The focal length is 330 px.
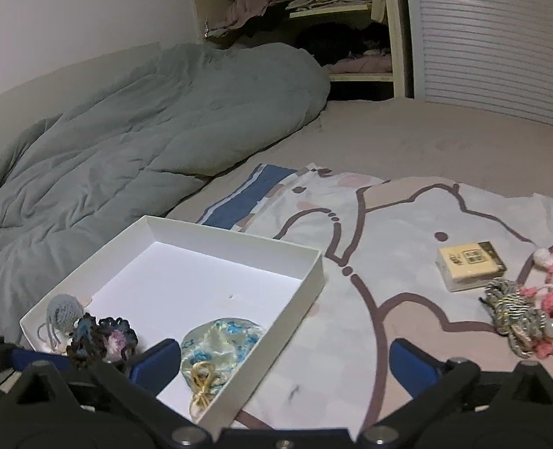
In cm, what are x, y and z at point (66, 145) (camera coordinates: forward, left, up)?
(65.9, 50.5, 20.4)

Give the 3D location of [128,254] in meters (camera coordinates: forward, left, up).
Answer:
(0.480, 0.234, -0.042)

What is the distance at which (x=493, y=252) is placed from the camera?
32.0 centimetres

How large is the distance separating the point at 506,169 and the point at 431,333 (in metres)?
0.46

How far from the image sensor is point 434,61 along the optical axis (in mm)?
890

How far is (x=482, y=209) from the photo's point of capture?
427 mm

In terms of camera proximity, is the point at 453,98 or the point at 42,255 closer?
the point at 42,255

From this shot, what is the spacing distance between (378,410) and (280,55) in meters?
1.02

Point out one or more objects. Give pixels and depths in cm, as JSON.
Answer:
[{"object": "small cardboard packet", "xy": [471, 264], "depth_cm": 31.3}, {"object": "patterned blanket", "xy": [369, 307], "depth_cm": 32.5}]

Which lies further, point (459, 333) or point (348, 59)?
point (348, 59)

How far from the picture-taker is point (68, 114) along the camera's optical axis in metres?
0.70

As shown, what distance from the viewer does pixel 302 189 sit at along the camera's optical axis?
0.55 m

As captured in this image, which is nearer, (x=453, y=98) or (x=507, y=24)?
(x=507, y=24)

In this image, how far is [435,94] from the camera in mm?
947

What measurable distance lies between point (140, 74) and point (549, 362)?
1072 millimetres

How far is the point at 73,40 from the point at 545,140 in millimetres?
1437

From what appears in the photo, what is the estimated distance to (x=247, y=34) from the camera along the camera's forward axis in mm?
1125

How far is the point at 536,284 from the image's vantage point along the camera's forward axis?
28.8 cm
